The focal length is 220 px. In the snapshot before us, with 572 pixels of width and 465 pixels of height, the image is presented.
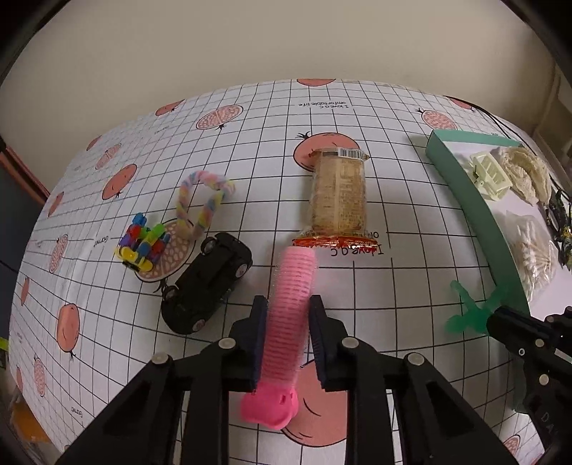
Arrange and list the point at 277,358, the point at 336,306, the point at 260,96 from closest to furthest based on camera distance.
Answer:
1. the point at 277,358
2. the point at 336,306
3. the point at 260,96

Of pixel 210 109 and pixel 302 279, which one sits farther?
pixel 210 109

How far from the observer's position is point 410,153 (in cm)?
19.4

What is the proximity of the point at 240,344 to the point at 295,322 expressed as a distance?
0.135 feet

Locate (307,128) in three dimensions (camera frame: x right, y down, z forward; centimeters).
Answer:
(2.6, -13.5, 22.8)

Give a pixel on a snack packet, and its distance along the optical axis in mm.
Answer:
[337, 196], 148 mm

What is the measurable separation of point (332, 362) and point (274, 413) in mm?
56

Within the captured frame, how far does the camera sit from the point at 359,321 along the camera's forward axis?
0.132m

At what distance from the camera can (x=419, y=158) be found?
19.0 cm

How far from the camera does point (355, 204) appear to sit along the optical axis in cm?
14.3

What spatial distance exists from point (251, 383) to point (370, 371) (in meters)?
0.042

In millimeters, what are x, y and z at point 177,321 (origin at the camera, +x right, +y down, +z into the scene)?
(-68, 47, 122)

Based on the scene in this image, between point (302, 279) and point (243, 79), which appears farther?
point (243, 79)

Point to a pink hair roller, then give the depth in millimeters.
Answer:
(293, 279), 123 millimeters

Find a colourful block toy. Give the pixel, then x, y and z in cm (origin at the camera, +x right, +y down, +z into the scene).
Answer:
(143, 246), at (-11.1, 0.1, 14.7)

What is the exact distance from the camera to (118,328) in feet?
0.482

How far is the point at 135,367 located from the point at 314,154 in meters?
0.243

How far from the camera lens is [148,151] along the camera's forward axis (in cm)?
26.5

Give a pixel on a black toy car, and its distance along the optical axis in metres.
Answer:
(206, 282), 0.130 metres

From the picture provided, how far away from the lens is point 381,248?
153 millimetres

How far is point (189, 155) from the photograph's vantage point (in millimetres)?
236
